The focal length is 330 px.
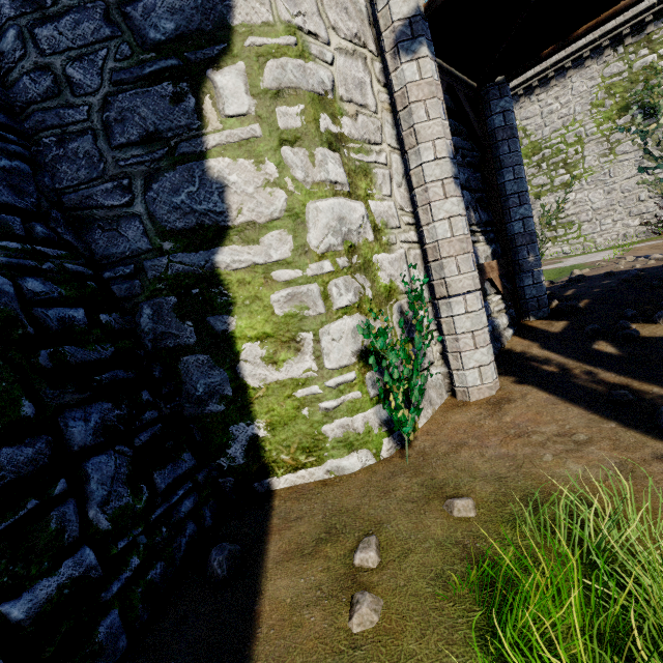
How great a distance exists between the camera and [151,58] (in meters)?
3.29

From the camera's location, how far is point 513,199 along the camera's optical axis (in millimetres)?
6191

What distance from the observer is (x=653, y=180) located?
69.3 ft

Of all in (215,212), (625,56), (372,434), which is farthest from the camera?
(625,56)

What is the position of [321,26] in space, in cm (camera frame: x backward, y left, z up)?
(-371, 11, 341)

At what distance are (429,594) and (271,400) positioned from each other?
2168 mm

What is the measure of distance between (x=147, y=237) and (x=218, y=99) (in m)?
1.55

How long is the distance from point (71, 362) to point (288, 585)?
7.91 ft

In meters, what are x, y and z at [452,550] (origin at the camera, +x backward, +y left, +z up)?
(-2.30, -0.84, -1.52)

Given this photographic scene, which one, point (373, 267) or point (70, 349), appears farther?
point (373, 267)

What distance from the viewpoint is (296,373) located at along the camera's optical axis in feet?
11.6

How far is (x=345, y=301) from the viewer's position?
3.61 meters

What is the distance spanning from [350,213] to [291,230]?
2.50 ft

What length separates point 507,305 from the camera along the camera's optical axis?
6.20 meters

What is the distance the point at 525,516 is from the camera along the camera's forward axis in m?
2.45

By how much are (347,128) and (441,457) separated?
3823 millimetres

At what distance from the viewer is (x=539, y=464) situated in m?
2.99

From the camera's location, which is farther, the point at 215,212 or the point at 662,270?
the point at 662,270

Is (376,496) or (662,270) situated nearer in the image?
(376,496)

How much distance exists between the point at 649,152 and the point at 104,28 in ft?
28.0

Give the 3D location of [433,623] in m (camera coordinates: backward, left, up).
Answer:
(-1.84, -0.57, -1.62)

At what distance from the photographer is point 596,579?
73.7 inches

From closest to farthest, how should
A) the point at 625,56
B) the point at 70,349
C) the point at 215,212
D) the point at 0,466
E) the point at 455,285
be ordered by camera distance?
the point at 0,466 → the point at 70,349 → the point at 215,212 → the point at 455,285 → the point at 625,56
